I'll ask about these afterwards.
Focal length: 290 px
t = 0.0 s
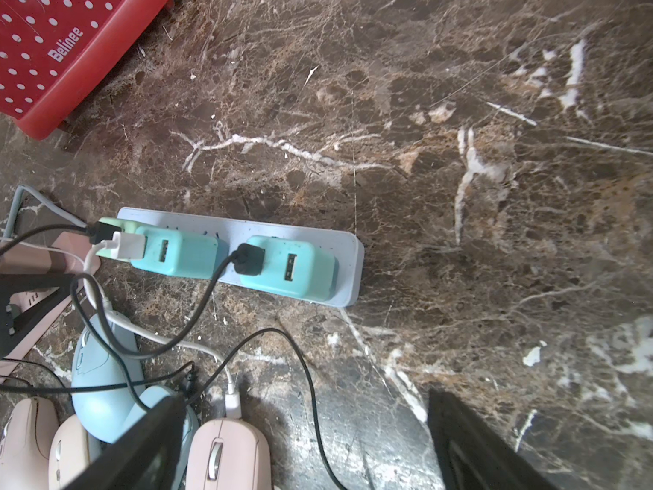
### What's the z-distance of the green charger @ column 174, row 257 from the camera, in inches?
6.4 inches

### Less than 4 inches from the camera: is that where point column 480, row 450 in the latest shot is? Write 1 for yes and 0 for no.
1

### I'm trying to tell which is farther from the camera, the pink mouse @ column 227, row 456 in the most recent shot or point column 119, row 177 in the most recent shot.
point column 119, row 177 in the most recent shot

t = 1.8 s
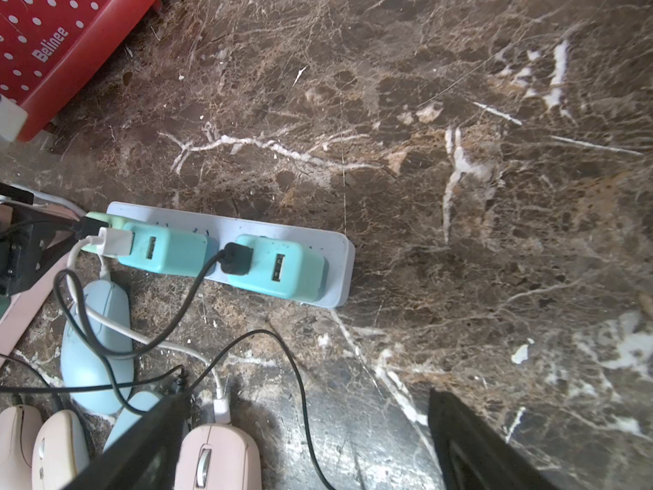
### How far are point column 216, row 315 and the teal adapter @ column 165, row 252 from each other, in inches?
3.4 inches

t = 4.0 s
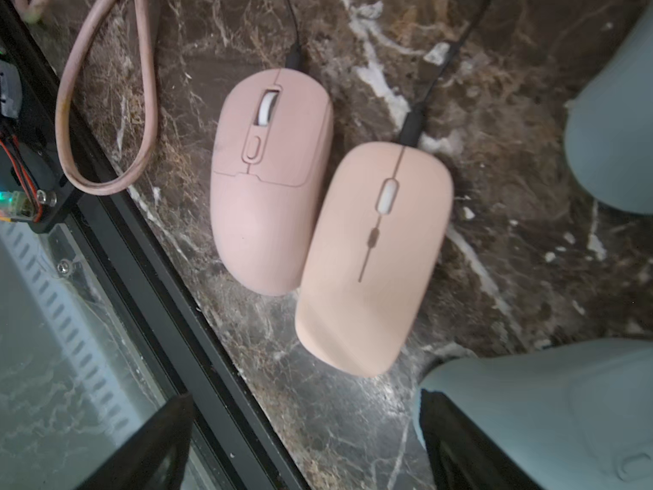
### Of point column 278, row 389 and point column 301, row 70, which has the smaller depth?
point column 301, row 70

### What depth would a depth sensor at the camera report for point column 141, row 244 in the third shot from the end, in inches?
6.5 inches

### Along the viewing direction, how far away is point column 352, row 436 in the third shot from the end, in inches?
7.4 inches

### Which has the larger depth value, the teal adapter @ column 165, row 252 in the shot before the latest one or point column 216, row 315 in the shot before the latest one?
point column 216, row 315 in the shot before the latest one

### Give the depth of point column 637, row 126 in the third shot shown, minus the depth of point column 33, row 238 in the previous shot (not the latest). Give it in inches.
-4.2 inches

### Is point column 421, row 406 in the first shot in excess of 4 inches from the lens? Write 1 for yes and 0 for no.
1

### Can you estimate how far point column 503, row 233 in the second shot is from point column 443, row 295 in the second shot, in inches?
1.9 inches

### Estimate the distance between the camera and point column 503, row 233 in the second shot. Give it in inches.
6.9 inches

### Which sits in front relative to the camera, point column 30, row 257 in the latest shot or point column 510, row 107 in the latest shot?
point column 510, row 107 in the latest shot

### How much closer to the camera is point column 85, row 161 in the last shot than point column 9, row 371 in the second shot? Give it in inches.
4.4 inches

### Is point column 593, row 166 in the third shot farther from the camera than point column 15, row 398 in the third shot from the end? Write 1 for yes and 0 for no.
0

